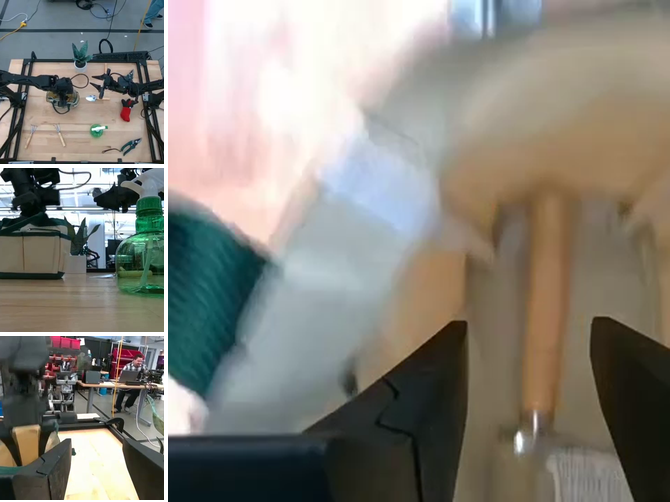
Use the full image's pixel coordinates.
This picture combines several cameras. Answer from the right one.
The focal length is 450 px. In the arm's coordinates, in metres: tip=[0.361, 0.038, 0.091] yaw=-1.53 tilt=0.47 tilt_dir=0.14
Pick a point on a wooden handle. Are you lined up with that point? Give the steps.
Wooden handle: at (544, 302)
Spot straight below the gripper: (518, 324)
Gap right in the image ≈ 0.011 m
Gap up in the image ≈ 0.010 m
Image right, in the arm's axes = (cos(yaw), sin(yaw)) = (cos(-1.53), sin(-1.53)) = (0.041, -0.999)
Image up, in the arm's axes = (-sin(yaw), cos(yaw)) = (0.999, 0.041)
Move = gap right × image right + gap up × image up = 0.011 × (0.041, -0.999) + 0.010 × (0.999, 0.041) = (0.010, -0.011) m
Target = tip + move = (0.361, 0.038) + (0.010, -0.011) = (0.371, 0.027) m
Distance to move = √(0.010² + (-0.011)²) = 0.015 m
Lined up (within 0.02 m)? 0.015 < 0.02, so yes
